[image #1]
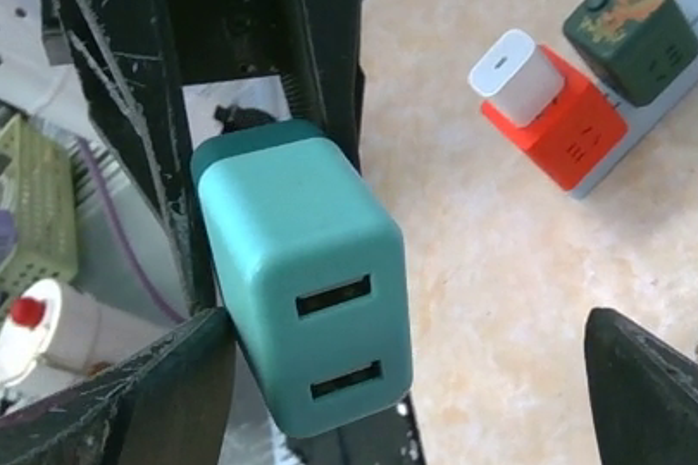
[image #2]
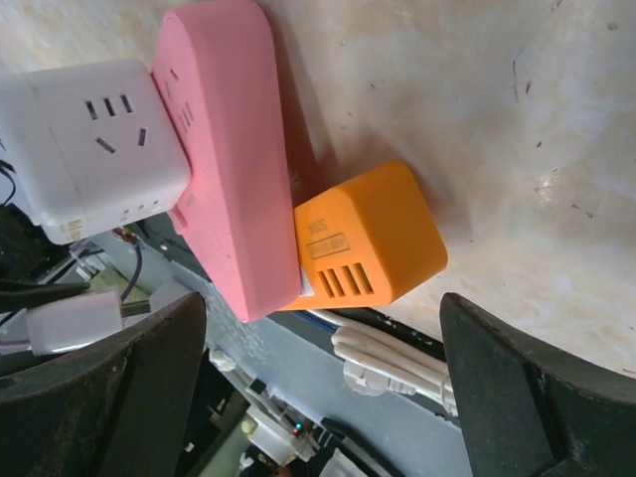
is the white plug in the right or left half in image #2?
left

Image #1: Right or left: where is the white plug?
right

